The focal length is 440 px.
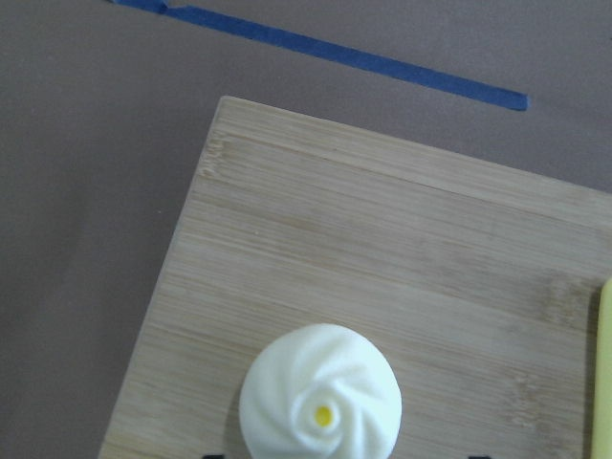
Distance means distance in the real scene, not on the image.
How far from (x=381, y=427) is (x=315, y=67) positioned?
171 mm

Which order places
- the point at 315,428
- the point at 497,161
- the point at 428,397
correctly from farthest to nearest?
1. the point at 497,161
2. the point at 428,397
3. the point at 315,428

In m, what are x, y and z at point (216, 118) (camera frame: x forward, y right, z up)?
(0.206, -0.042, 0.051)

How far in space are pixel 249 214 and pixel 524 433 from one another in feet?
0.477

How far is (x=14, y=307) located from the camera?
199mm

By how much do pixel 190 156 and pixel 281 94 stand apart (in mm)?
55

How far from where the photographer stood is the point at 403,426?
7.01 inches

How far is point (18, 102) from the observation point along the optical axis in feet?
0.719

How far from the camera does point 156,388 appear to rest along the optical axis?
0.588 ft

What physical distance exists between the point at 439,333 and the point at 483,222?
0.176 feet

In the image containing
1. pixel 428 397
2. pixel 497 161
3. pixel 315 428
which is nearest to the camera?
pixel 315 428

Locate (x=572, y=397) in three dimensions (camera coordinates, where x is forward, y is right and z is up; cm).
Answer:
(18.2, 11.0, -7.0)

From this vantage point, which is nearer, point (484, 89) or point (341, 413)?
point (341, 413)

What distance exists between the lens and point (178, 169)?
0.702 feet

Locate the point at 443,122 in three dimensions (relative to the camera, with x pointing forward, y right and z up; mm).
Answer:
(223, 69, 53)

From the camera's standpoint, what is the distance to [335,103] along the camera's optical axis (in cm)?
22.4

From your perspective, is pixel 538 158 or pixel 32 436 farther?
pixel 538 158

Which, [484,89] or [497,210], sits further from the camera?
[484,89]

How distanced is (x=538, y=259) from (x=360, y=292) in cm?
8.1

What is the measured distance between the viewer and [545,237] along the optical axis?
197 mm

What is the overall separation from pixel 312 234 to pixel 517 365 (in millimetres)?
102

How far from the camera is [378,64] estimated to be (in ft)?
0.752

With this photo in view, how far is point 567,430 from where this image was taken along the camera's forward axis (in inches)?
7.05
